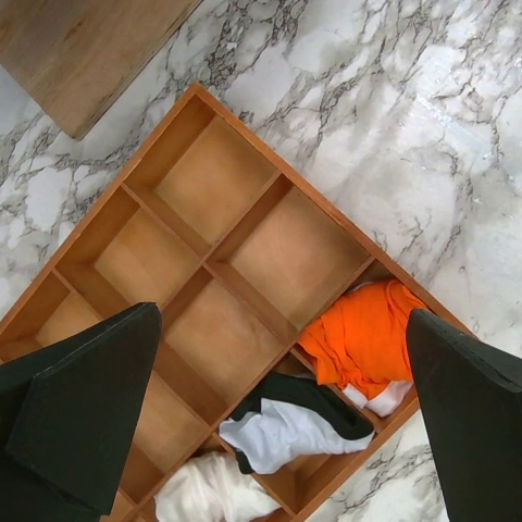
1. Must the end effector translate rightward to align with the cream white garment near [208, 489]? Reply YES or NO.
NO.
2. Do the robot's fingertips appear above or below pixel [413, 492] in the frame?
Above.
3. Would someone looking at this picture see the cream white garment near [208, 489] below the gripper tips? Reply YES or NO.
YES.
